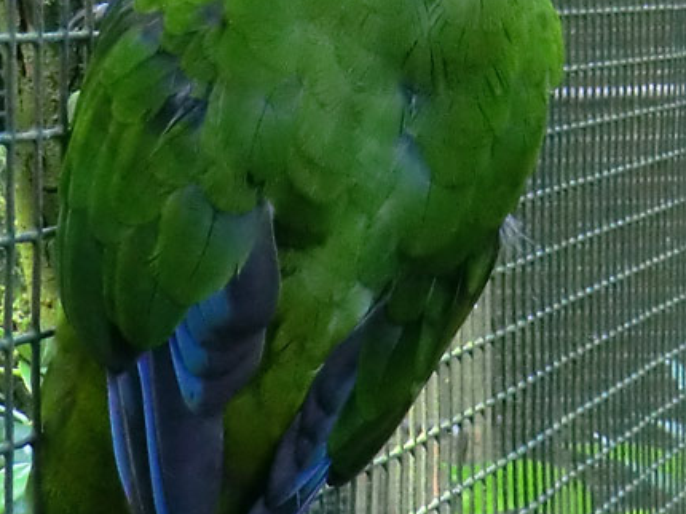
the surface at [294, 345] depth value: 55.6 cm.
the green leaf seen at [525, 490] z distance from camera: 77.9 cm.
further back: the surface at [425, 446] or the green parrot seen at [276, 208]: The surface at [425, 446].
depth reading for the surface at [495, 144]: 58.6 cm.
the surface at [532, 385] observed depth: 78.2 cm.
